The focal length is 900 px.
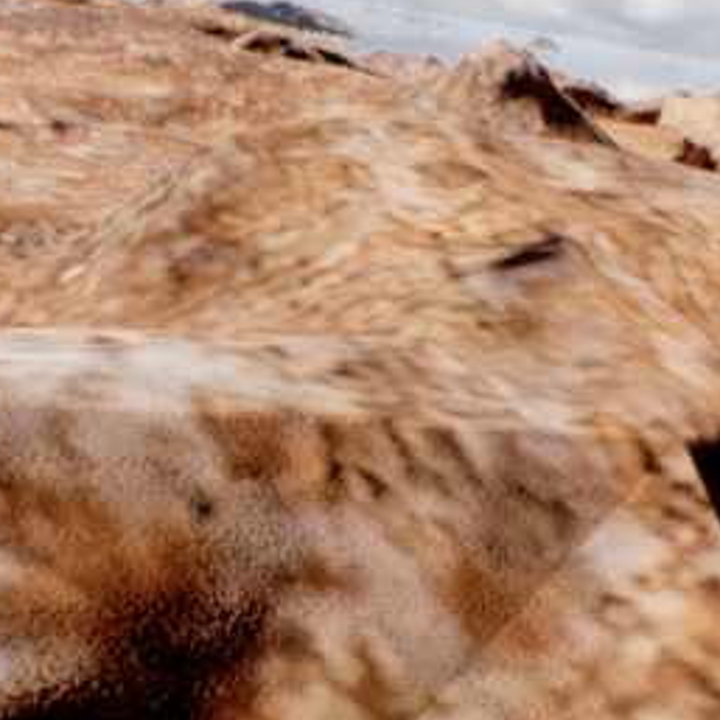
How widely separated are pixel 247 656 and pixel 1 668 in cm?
81

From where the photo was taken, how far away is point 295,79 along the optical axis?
26.4 meters

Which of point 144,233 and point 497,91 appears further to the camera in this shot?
point 497,91

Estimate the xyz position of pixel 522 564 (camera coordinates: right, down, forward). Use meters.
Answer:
(0.69, 0.88, 3.71)

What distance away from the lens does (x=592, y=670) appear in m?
3.29

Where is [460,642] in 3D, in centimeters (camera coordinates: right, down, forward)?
(40, 112, 339)

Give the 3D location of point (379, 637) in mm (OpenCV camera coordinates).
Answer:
(77, 1058, 3288)

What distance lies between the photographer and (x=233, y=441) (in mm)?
3545

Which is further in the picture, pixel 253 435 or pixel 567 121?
pixel 567 121

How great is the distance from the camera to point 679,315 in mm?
6209

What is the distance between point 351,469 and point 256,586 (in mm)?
677

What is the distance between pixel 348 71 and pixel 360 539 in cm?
2674

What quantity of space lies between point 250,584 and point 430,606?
2.38 feet

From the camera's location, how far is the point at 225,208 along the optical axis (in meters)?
7.06

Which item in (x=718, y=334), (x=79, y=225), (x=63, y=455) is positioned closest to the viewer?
(x=63, y=455)

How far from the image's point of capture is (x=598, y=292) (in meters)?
5.82

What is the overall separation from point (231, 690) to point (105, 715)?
44 centimetres

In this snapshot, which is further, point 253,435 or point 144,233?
point 144,233

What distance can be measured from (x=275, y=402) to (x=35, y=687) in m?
1.53

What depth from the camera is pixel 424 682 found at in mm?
3248

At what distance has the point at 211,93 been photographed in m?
23.0

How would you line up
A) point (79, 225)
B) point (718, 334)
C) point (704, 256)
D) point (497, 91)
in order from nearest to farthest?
point (718, 334) < point (704, 256) < point (79, 225) < point (497, 91)

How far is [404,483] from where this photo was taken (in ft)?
12.2
